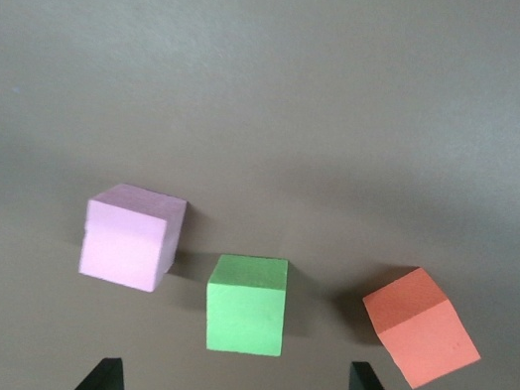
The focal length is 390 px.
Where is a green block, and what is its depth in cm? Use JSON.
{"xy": [247, 304], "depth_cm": 29.9}
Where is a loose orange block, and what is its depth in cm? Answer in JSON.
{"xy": [424, 326], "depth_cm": 29.6}
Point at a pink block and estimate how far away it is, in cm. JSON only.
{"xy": [130, 237], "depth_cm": 28.6}
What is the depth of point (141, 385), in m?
0.404
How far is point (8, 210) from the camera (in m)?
0.349
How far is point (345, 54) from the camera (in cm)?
29.1
